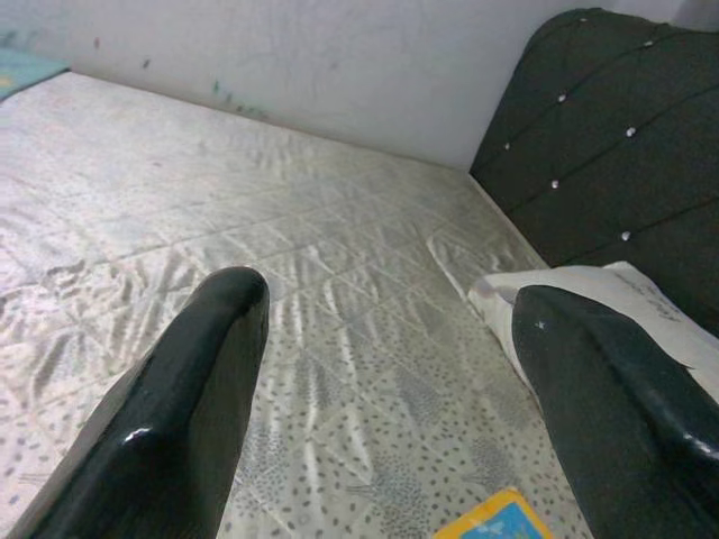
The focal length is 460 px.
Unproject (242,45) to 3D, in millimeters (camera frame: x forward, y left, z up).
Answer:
(1242, 341, 615)

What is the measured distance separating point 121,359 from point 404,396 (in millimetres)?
364

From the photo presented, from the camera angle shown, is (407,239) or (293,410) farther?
(407,239)

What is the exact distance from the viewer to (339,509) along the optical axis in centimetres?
46.9

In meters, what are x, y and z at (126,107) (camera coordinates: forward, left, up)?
(1.100, 0.587, 0.394)

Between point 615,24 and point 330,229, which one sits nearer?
point 330,229

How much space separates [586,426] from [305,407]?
518mm

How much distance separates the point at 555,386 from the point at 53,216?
814 millimetres

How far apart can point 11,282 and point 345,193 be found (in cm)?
69.6

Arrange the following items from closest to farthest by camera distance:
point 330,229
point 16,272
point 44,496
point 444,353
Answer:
point 44,496 → point 16,272 → point 444,353 → point 330,229

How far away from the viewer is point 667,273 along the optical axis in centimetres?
85.2

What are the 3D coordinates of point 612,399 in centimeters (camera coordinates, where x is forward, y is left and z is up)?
(6.9, -3.8, -2.0)

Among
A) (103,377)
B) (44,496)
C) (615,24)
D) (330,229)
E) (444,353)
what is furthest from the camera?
(615,24)

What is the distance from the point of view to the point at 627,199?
0.95 m

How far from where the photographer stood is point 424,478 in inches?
20.86

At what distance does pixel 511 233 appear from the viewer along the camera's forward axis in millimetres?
1234

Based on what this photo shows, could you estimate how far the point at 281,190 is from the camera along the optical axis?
1010mm

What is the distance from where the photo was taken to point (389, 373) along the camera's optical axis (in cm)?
65.5

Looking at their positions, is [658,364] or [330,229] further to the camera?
[330,229]

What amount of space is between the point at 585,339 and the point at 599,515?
0.03m

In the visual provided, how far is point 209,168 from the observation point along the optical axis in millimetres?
984

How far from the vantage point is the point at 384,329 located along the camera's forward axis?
0.73 m

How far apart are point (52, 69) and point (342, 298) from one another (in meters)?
0.99
